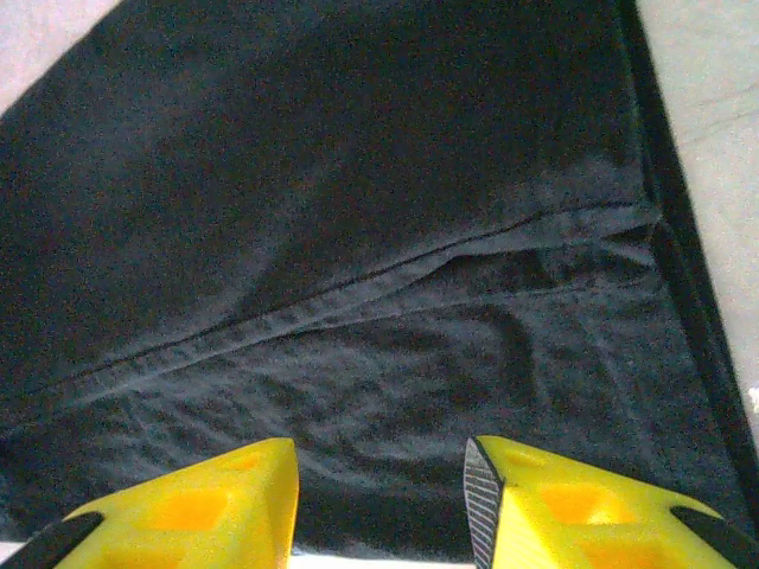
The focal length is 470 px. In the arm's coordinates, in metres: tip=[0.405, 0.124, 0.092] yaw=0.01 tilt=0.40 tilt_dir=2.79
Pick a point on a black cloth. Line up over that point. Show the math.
Black cloth: pixel (349, 228)
Where the gripper would land: (460, 324)
Gap right in the picture ≈ -0.039 m
Gap up in the picture ≈ 0.031 m
Picture right, in the arm's axes = (cos(yaw), sin(yaw)) = (cos(0.01), sin(0.01)) = (1.000, 0.010)
Picture up, in the arm's axes = (-sin(yaw), cos(yaw)) = (-0.010, 1.000)
Move = gap right * picture right + gap up * picture up = -0.039 * (1.000, 0.010) + 0.031 * (-0.010, 1.000) = (-0.039, 0.031) m
Goal = tip + move = (0.405, 0.124) + (-0.039, 0.031) = (0.366, 0.155) m
Distance to move = sqrt((-0.039)^2 + 0.031^2) = 0.050 m
Lined up to begin with (within 0.02 m)? 0.050 >= 0.02, so no
